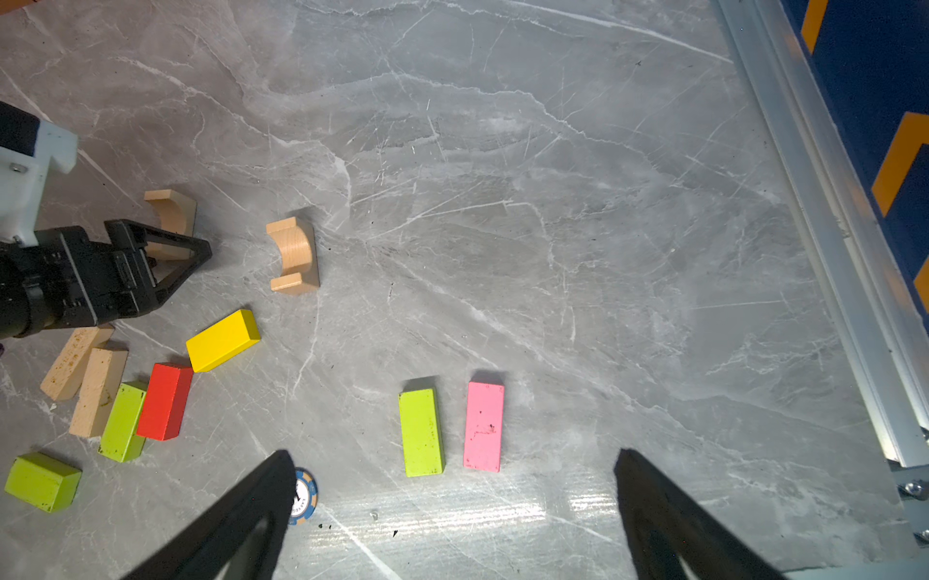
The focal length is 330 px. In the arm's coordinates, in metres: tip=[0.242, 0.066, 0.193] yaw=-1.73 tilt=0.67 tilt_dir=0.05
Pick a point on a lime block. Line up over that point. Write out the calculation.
Lime block: pixel (422, 431)
Going straight down, the gripper lands at: (485, 391)
Error right in the image ≈ -0.050 m
Error up in the image ≈ -0.029 m
Image right, in the arm's axes = (cos(yaw), sin(yaw)) = (cos(-1.73), sin(-1.73)) = (-0.159, -0.987)
Image up, in the arm's axes = (-sin(yaw), cos(yaw)) = (0.987, -0.159)
Move = error right × image right + error up × image up = -0.050 × (-0.159, -0.987) + (-0.029) × (0.987, -0.159) = (-0.021, 0.054) m
New position = tip + move = (0.242, 0.066) + (-0.021, 0.054) = (0.221, 0.120) m
Length of the move = √((-0.021)² + 0.054²) = 0.058 m
Lined up to begin with (within 0.02 m)? 0.058 ≥ 0.02, so no
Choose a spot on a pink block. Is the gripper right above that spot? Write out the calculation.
Pink block: pixel (484, 427)
Going straight down, the gripper lands at: (485, 391)
Error right in the image ≈ -0.001 m
Error up in the image ≈ -0.024 m
Image right, in the arm's axes = (cos(yaw), sin(yaw)) = (cos(-1.73), sin(-1.73)) = (-0.159, -0.987)
Image up, in the arm's axes = (-sin(yaw), cos(yaw)) = (0.987, -0.159)
Move = error right × image right + error up × image up = -0.001 × (-0.159, -0.987) + (-0.024) × (0.987, -0.159) = (-0.024, 0.005) m
New position = tip + move = (0.242, 0.066) + (-0.024, 0.005) = (0.218, 0.071) m
Length of the move = √((-0.024)² + 0.005²) = 0.025 m
Lined up (within 0.02 m)? 0.025 ≥ 0.02, so no
